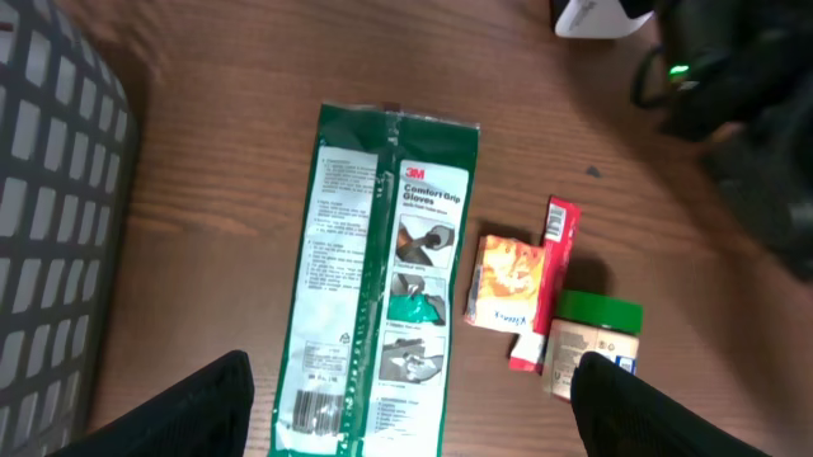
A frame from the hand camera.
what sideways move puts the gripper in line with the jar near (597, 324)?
right: 14.2 centimetres
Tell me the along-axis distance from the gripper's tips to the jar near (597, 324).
approx. 17.6 centimetres
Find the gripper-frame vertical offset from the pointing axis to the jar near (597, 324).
down: 12.9 centimetres
